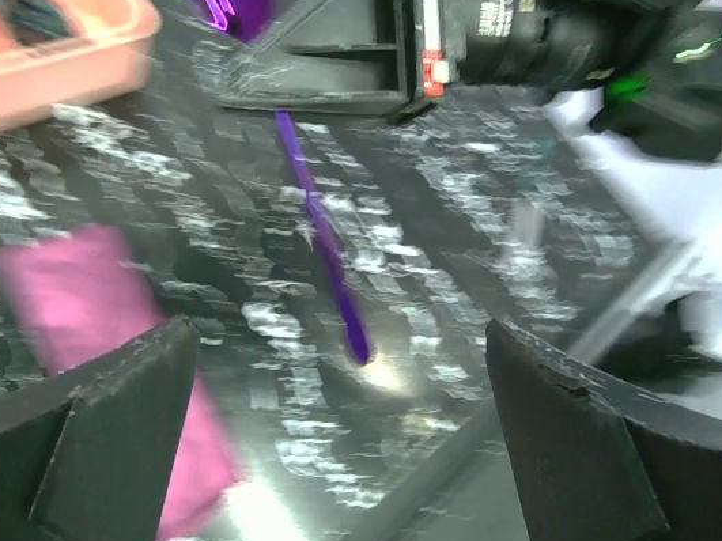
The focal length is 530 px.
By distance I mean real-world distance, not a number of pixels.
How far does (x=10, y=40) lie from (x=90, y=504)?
50.6 centimetres

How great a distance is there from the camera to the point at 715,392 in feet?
1.709

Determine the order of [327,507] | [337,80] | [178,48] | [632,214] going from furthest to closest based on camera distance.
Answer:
1. [632,214]
2. [178,48]
3. [327,507]
4. [337,80]

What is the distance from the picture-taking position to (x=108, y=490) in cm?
9.3

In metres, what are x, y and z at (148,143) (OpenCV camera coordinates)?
(-0.214, -0.128, 0.527)

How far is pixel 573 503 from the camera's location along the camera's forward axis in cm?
9.5

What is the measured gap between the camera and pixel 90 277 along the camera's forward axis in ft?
1.418

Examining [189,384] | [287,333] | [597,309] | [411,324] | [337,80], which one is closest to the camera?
[189,384]

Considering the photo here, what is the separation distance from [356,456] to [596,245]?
0.429 metres

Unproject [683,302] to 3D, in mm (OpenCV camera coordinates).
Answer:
(326, 32, 540)

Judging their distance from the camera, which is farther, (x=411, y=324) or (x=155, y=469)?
(x=411, y=324)

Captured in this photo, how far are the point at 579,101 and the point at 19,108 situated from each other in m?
0.741

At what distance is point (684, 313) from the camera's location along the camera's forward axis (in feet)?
1.737

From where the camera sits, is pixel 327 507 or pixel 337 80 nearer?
pixel 337 80

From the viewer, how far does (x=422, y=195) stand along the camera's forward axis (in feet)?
2.051

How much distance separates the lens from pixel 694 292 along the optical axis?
0.537 m

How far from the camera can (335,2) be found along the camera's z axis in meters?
0.227

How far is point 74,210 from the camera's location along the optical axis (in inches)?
18.63

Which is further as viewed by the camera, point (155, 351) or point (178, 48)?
point (178, 48)

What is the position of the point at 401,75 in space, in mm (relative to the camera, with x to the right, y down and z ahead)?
(17, -83, 223)

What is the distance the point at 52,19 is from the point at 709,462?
0.581 meters

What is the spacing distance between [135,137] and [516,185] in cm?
45.8

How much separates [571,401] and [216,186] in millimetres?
488
